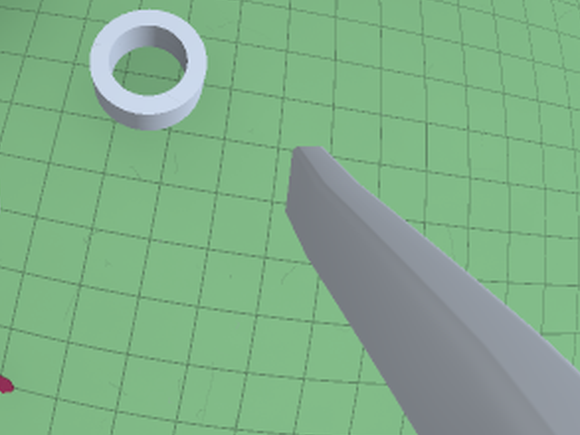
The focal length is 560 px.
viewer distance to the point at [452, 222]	24.9 cm
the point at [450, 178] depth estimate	25.3 cm
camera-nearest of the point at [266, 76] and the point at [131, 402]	The point at [131, 402]
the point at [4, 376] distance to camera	19.1 cm
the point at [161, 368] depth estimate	20.8 cm
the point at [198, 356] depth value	21.2 cm
